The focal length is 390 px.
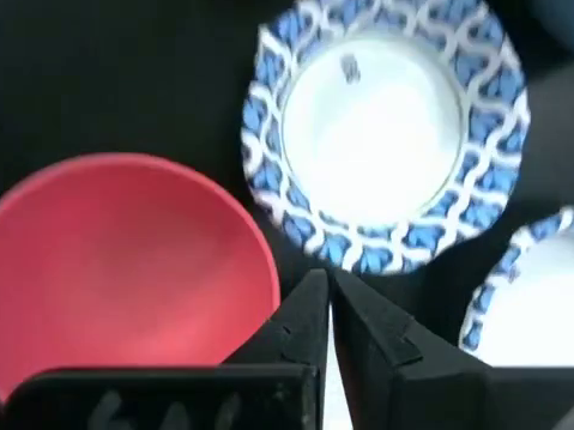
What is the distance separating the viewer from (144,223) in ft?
0.81

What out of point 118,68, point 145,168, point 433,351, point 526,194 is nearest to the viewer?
point 433,351

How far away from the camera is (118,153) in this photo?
251 millimetres

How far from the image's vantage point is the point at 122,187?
0.726 feet

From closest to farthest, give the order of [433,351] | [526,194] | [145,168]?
[433,351]
[145,168]
[526,194]

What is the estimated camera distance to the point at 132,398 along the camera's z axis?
0.04 metres

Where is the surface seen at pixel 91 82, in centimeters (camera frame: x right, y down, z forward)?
(-12.0, -8.2, 24.1)

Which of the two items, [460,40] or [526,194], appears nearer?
[460,40]

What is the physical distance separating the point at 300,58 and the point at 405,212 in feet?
0.41

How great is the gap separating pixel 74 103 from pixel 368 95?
0.19 meters

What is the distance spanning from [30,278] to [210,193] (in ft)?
0.38

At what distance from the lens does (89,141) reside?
24.7cm

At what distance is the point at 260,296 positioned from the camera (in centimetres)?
23.2

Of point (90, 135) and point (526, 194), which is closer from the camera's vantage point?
point (90, 135)

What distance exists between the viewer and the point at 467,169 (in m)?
0.27

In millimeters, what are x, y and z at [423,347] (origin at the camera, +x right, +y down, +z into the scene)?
(22, 22, 63)

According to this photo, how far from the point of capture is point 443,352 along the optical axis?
0.201ft

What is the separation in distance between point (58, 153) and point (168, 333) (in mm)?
137

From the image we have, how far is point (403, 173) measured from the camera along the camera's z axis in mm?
277

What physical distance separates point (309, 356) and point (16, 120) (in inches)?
10.17

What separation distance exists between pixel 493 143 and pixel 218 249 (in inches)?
7.66

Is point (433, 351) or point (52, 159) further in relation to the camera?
point (52, 159)

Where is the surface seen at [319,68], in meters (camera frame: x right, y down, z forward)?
(0.021, -0.094, 0.249)
